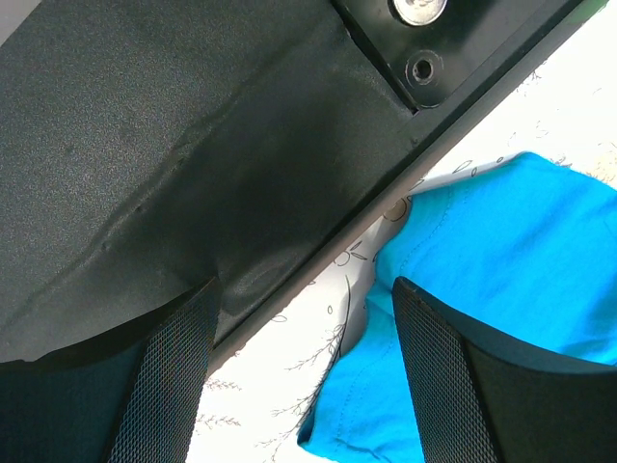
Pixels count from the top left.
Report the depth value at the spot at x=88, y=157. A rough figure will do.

It's 5 in away.

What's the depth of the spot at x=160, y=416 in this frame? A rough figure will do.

About 4 in from the camera.

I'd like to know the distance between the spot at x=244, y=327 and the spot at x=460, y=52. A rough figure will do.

I'd say 5 in.

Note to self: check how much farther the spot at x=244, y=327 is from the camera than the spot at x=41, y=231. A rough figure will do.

1 in farther.

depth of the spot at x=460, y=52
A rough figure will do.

I'd estimate 5 in.

